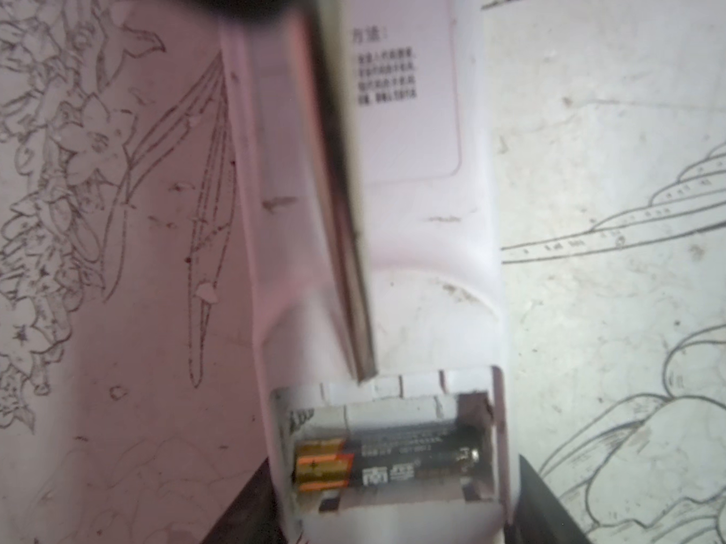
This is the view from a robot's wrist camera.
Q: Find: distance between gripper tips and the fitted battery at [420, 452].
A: About 1.6 cm.
